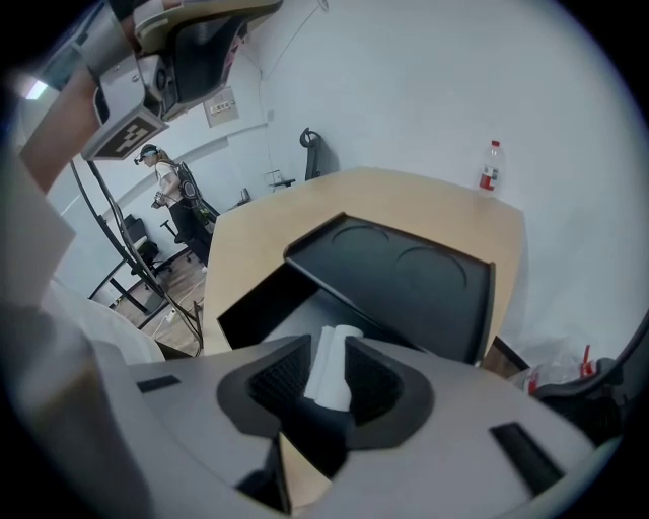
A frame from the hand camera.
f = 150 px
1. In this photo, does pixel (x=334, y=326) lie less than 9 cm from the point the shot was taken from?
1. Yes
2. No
2.
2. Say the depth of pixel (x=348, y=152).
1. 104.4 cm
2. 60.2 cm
1.
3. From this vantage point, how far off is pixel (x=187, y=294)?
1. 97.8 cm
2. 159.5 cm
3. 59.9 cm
2.
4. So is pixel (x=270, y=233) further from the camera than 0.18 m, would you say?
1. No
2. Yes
2.
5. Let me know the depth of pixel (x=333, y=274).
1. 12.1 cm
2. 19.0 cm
2.
